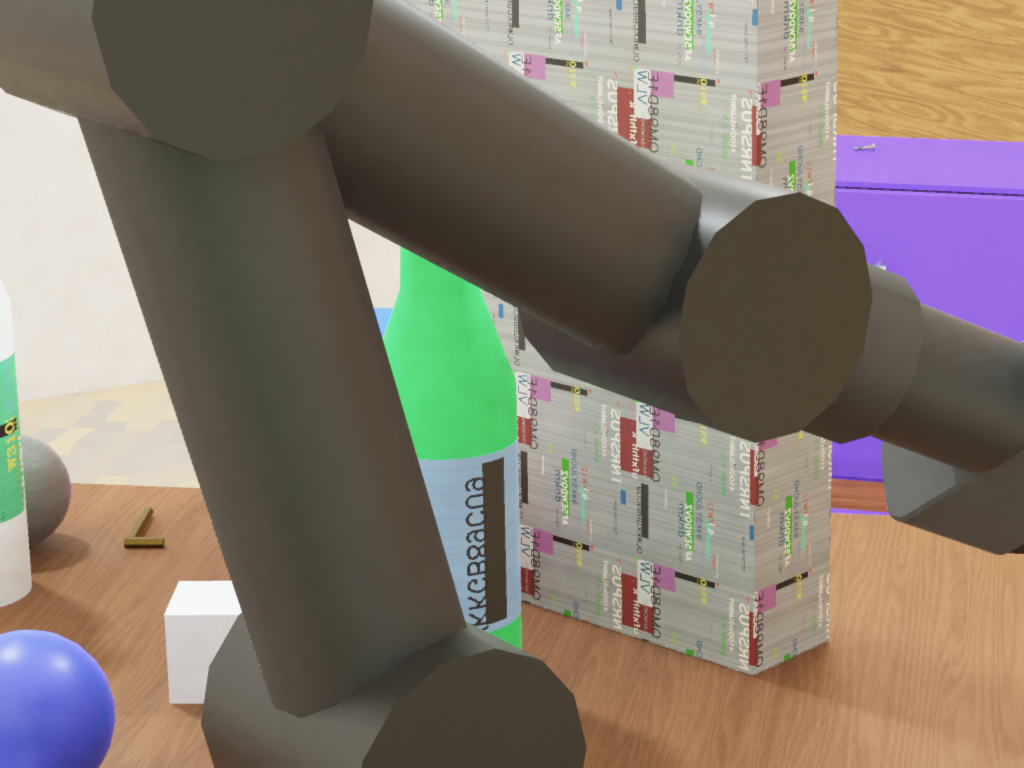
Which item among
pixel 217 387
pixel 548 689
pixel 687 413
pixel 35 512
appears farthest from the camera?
pixel 35 512

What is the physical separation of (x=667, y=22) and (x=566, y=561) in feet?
0.83

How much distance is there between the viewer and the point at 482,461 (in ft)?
3.46

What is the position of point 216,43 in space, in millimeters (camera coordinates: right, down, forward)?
(-69, -79, 622)

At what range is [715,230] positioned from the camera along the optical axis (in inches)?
30.33

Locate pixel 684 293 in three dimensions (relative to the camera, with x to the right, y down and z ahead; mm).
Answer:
(50, -26, 768)

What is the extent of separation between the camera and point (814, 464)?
44.65 inches

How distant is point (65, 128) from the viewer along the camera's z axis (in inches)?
184.40

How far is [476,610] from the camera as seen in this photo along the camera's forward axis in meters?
1.07

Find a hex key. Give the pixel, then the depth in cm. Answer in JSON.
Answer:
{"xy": [138, 530], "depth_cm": 131.3}

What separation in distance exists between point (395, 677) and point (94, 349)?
4170 millimetres

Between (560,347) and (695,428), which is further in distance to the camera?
(695,428)

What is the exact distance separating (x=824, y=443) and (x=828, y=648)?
9.3 cm

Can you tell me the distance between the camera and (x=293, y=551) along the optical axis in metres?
0.69

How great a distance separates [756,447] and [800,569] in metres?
0.07

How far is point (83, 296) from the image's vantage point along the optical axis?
4775mm

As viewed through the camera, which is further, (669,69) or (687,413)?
(669,69)

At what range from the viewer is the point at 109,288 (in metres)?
4.79
